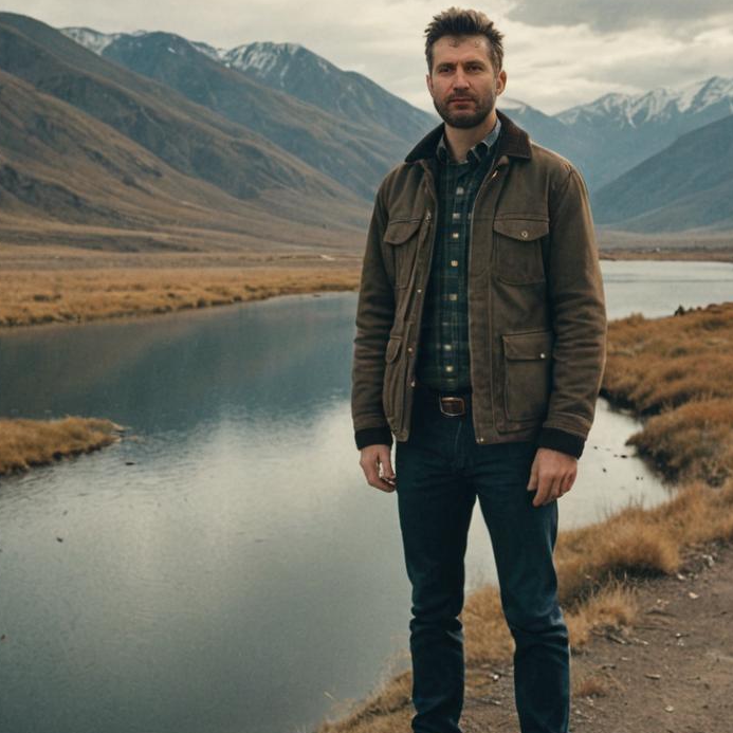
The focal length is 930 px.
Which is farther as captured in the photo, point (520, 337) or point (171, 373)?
point (171, 373)

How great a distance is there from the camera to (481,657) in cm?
719

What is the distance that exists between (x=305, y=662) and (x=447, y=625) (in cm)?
496

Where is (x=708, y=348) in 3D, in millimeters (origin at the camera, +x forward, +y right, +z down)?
(26216, 9698, -511)

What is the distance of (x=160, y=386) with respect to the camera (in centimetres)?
2632

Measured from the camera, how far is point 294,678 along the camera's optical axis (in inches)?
345

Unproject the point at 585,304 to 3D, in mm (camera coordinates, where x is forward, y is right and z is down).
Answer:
(3996, 946, -270)

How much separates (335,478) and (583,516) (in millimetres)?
5218

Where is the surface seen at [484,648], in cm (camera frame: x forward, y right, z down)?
(730, 94, 224)

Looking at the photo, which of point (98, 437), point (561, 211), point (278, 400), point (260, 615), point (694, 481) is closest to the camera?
point (561, 211)

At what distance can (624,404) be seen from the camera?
23.3 meters

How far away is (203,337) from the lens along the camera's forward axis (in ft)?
123

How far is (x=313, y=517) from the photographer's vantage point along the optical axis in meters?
14.4

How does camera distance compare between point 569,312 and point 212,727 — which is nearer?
point 569,312

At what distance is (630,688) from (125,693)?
4662 mm

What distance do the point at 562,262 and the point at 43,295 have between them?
1942 inches

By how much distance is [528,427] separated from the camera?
13.2 feet

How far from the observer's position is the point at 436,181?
432 cm

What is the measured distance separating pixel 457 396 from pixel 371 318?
26.6 inches

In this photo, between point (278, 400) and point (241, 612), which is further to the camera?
point (278, 400)

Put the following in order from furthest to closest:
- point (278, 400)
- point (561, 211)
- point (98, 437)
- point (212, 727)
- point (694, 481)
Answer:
point (278, 400), point (98, 437), point (694, 481), point (212, 727), point (561, 211)

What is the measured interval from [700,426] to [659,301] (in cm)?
3618

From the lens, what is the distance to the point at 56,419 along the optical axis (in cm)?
2090
